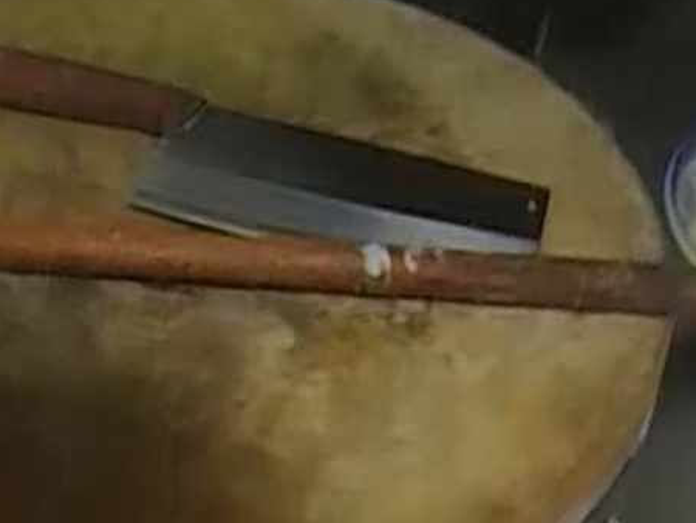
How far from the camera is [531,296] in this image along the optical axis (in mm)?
535

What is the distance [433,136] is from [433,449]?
8.09 inches

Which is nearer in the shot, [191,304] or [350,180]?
[191,304]

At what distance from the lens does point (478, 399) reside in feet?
1.652

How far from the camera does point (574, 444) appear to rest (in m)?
0.480

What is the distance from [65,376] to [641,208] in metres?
0.288

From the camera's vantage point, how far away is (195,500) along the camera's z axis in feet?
1.454

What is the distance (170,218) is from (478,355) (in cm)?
15.6

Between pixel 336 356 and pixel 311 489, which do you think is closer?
pixel 311 489

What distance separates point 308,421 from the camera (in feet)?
1.572

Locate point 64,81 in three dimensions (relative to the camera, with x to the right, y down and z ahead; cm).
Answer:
(-14.5, -9.2, 61.8)

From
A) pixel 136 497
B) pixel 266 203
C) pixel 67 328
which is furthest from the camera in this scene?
pixel 266 203

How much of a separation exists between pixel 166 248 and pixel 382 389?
120 mm

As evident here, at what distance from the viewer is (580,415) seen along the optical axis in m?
0.496

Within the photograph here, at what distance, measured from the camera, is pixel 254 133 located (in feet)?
2.040

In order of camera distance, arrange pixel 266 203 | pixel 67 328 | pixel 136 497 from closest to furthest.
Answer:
pixel 136 497 < pixel 67 328 < pixel 266 203

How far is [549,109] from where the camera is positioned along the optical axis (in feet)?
2.106

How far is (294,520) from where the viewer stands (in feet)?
1.442

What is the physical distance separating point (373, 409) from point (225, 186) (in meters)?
0.149

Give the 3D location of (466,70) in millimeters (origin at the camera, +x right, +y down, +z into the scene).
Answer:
(61, -100, 662)

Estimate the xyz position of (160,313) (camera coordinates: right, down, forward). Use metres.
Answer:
(-0.079, 0.022, 0.511)

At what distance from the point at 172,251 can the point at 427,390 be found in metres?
0.131
